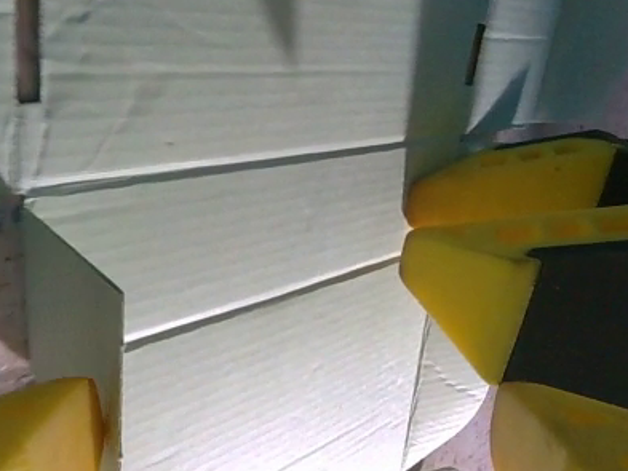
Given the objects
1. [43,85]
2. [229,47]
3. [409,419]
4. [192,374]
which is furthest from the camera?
[409,419]

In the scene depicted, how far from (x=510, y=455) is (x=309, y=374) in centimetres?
11.1

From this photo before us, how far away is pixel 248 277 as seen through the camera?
0.165m

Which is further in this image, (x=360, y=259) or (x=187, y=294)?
(x=360, y=259)

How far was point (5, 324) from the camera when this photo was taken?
0.121 m

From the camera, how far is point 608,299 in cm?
14.0

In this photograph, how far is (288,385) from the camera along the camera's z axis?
0.191 metres

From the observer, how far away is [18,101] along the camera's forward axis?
0.357 ft

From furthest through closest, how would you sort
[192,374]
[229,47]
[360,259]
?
[360,259]
[192,374]
[229,47]

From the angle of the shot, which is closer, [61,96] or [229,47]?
[61,96]

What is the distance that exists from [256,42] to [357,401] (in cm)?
13.1

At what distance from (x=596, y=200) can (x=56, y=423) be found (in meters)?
0.170

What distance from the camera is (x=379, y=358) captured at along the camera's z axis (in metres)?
0.221

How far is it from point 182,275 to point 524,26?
0.156 m

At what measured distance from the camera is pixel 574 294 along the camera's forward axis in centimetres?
14.1

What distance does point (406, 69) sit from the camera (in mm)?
183

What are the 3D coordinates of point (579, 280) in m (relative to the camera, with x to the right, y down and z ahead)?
(0.058, 0.010, 0.139)

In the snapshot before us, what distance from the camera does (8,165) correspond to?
0.112m

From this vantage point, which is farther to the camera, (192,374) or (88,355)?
(192,374)

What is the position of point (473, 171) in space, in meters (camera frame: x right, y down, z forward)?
(0.050, -0.020, 0.198)

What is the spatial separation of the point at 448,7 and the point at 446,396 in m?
0.159

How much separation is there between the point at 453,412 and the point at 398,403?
0.047m

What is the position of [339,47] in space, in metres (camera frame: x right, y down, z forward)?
(0.007, -0.050, 0.161)
